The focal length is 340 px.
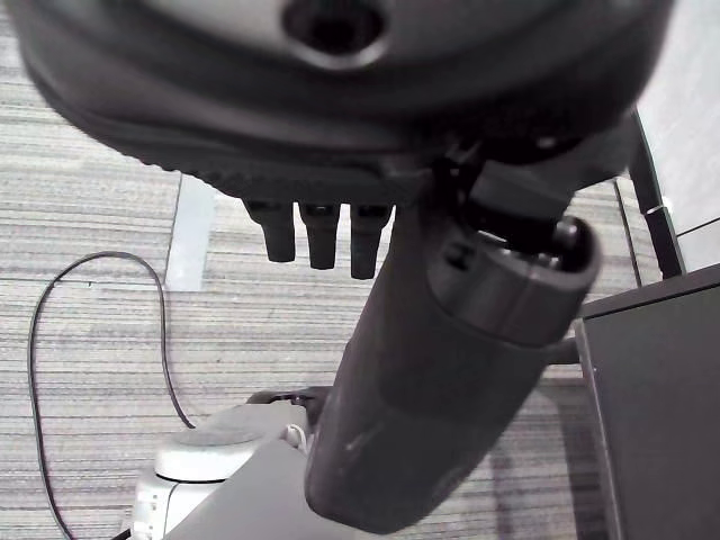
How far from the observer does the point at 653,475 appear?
0.317 m

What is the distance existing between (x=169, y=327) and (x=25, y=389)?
21.4 centimetres

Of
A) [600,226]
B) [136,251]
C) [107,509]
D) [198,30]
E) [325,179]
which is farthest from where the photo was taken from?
[600,226]

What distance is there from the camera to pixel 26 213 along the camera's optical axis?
59.1cm

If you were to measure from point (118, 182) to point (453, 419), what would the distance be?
769 millimetres

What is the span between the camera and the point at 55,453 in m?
0.496

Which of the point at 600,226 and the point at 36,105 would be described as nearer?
the point at 36,105

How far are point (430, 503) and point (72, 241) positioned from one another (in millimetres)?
732

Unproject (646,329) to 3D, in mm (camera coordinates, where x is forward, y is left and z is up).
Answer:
(324, -271, -43)

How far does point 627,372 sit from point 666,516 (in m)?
0.127

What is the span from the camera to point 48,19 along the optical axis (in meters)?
0.043

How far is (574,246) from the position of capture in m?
0.061

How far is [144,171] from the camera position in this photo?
0.656 meters

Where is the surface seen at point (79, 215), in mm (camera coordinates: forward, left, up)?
(607, 502, 123)

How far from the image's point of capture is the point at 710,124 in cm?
72.2

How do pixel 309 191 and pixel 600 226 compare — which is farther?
pixel 600 226

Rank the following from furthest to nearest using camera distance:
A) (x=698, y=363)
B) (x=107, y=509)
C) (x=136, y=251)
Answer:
(x=136, y=251) > (x=107, y=509) > (x=698, y=363)

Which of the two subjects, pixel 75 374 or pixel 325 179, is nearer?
pixel 325 179

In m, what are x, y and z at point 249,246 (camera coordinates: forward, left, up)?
(0.644, 0.212, 0.070)

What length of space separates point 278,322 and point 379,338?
0.552m

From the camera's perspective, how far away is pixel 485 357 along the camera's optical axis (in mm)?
66

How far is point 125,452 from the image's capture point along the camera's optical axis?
0.511 m

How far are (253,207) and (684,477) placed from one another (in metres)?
0.409
